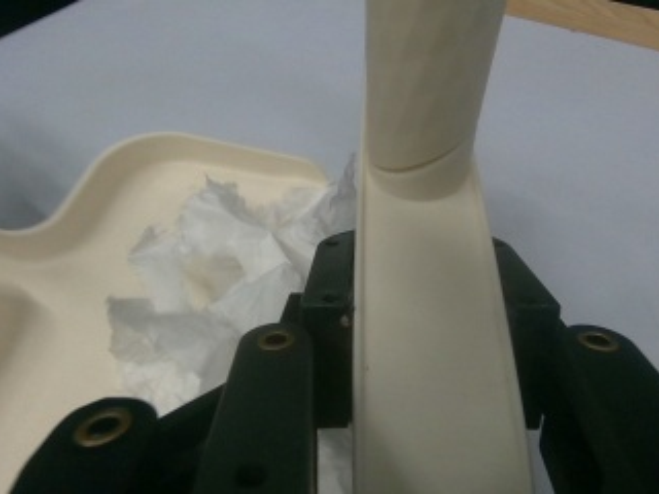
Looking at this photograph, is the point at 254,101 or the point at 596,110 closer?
the point at 596,110

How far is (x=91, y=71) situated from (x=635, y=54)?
37.7 cm

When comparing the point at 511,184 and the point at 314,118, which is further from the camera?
the point at 314,118

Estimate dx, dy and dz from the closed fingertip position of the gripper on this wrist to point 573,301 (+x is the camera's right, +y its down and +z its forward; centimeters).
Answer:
(8.2, 1.6, 6.4)

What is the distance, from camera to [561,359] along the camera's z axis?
0.219 ft

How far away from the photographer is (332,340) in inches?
3.18

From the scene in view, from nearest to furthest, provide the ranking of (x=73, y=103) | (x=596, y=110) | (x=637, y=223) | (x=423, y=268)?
1. (x=423, y=268)
2. (x=637, y=223)
3. (x=596, y=110)
4. (x=73, y=103)

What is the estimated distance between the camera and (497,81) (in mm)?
271

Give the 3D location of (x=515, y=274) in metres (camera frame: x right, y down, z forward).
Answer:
(0.037, 0.006, 0.087)

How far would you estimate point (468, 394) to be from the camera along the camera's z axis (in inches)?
2.65

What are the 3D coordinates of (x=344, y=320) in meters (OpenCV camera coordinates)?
(0.003, 0.013, 0.080)

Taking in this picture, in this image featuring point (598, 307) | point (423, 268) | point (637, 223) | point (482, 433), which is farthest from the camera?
point (637, 223)

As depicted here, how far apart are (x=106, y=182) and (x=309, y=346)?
0.614ft

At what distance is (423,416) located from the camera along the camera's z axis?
6.6 cm

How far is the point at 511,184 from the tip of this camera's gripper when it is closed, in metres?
0.136

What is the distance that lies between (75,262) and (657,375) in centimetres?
22.1

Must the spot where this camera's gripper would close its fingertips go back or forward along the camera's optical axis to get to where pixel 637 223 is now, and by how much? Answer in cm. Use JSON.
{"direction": "forward", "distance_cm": 8.2}

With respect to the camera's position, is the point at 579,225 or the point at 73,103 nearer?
the point at 579,225

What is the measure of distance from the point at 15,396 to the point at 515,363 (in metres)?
0.191

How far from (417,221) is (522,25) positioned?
0.287 m

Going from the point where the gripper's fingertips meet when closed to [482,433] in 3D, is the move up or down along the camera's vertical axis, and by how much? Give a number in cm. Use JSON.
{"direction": "down", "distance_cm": 2.1}

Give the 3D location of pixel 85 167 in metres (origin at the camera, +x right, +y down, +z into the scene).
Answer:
(-0.142, -0.046, 0.273)

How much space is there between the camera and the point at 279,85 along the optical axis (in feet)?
0.986

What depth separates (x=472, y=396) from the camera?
0.067 m

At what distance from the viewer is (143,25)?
0.382 meters

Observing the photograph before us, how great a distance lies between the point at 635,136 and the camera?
226 mm

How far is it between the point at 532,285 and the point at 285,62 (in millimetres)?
278
